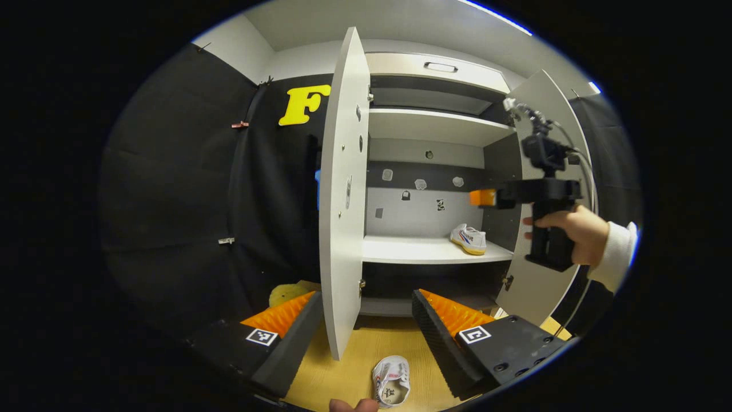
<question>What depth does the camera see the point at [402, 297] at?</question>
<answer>about 557 millimeters</answer>
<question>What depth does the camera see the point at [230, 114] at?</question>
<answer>about 685 millimeters</answer>
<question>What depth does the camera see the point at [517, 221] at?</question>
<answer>about 417 millimeters</answer>
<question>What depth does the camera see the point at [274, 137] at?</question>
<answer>about 872 millimeters</answer>
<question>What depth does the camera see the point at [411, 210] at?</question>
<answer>about 716 millimeters</answer>
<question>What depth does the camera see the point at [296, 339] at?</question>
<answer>about 76 millimeters</answer>
